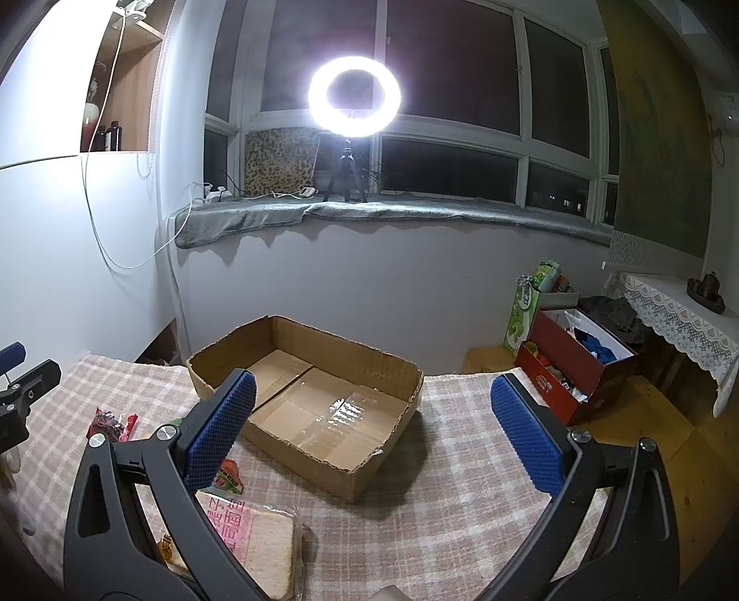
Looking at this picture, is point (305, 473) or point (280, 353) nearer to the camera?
point (305, 473)

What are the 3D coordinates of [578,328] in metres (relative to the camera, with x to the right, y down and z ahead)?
(0.624, 0.107, 0.688)

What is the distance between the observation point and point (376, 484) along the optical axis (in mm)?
235

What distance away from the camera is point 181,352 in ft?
2.63

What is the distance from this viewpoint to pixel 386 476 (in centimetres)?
24.4

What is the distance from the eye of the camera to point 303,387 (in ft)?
1.18

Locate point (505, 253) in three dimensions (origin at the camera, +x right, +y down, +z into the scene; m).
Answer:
(0.403, -0.118, 0.786)

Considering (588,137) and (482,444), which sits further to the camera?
(588,137)

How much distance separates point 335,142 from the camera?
4.058 ft

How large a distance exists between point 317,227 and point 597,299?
99.0 centimetres

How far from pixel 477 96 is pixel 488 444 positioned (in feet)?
5.50

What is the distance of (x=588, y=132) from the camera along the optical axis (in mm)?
1315

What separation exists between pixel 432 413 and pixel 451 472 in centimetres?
9.1

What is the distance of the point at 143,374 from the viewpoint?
331mm

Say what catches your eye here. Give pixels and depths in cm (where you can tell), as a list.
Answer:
- red box (573, 365): 57.8 cm
- green bag (527, 310): 78.5 cm
- wrapped bread slice (259, 541)
- ring light (354, 95)

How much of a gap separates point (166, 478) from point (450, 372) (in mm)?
972

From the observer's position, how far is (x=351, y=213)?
70.6 centimetres

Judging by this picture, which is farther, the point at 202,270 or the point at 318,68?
the point at 318,68
